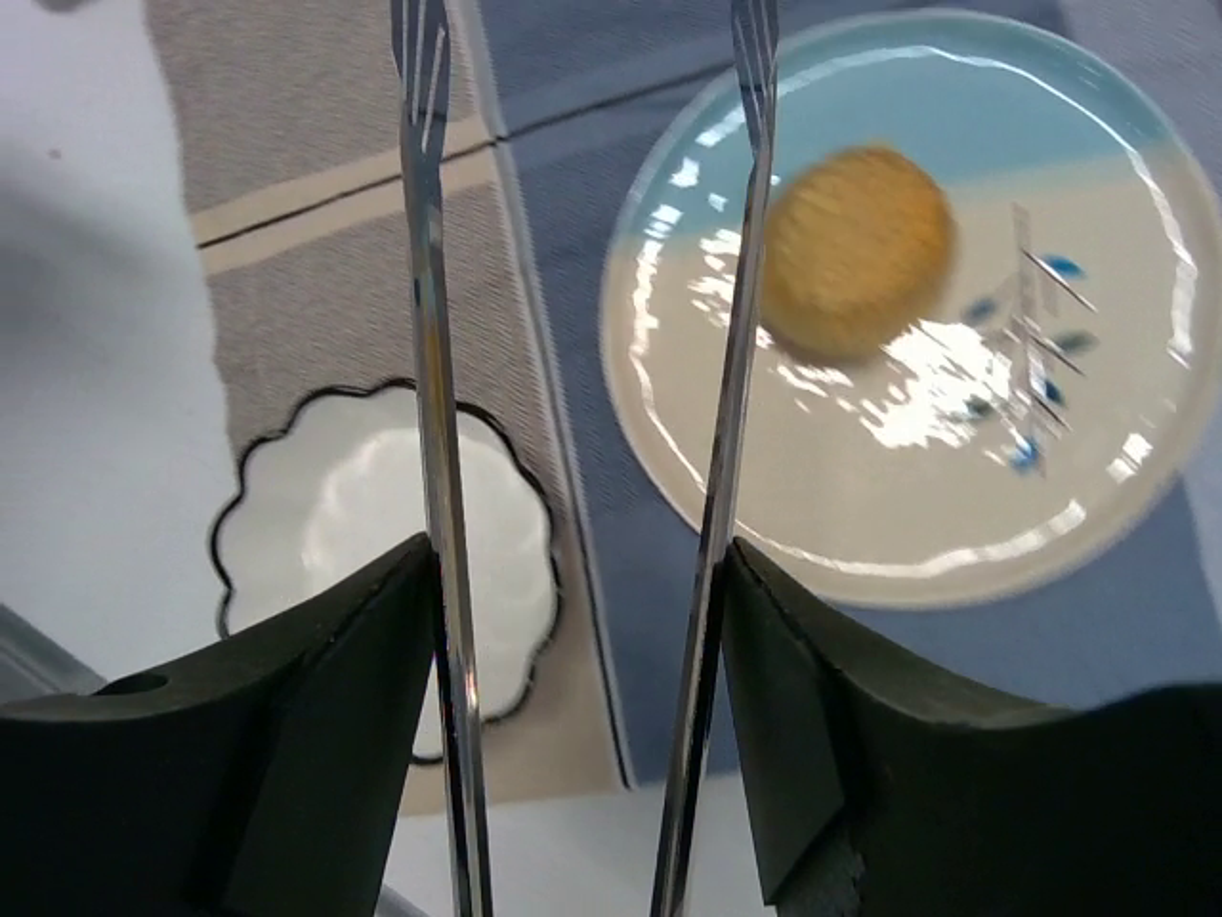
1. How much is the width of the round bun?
Close to 5.6 centimetres.
